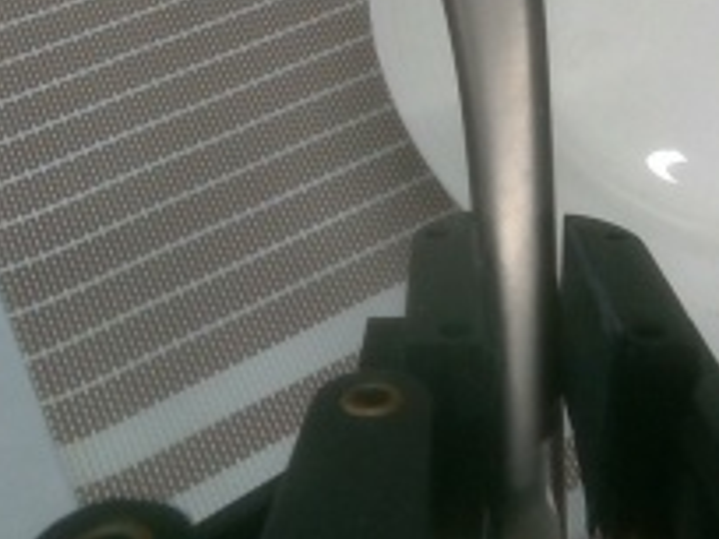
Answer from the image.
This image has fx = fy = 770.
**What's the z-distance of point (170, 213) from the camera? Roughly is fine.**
Close to 8 in.

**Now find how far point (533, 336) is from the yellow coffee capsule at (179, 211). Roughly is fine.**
I can't find the yellow coffee capsule in this picture.

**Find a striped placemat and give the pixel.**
(160, 163)

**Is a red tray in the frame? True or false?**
false

